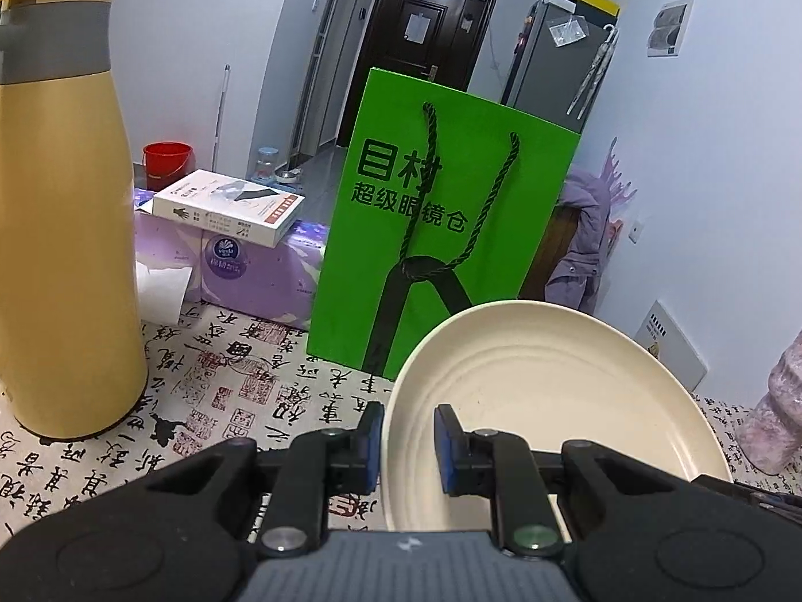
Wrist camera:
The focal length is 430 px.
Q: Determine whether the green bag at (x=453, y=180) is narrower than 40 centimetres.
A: yes
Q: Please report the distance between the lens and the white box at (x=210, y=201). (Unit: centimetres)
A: 35.8 centimetres, roughly.
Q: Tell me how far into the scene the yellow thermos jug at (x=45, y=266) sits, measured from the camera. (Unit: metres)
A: 0.175 metres from the camera.
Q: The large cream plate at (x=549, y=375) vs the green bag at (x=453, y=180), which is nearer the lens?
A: The large cream plate is the nearer one.
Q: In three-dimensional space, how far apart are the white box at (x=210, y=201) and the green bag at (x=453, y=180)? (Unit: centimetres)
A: Somewhere around 22.0 centimetres.
